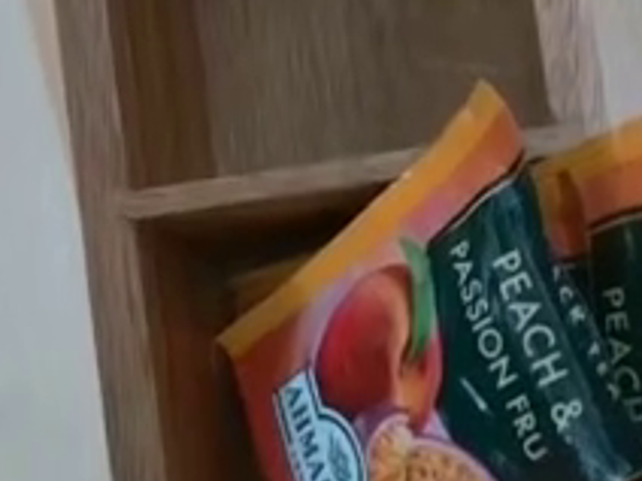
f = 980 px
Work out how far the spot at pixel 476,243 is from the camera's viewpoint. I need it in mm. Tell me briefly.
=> Seen from the camera, the spot at pixel 476,243 lies at a depth of 132 mm.
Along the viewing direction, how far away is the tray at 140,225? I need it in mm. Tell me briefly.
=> From the viewpoint of this photo, the tray at 140,225 is 156 mm away.
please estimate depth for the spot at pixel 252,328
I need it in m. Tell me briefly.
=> The distance from the camera to the spot at pixel 252,328 is 0.163 m.
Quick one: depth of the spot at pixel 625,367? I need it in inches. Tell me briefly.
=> The z-distance from the camera to the spot at pixel 625,367 is 4.8 in.
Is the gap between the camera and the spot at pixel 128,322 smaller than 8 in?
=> Yes.
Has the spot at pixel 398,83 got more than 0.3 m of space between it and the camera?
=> No.
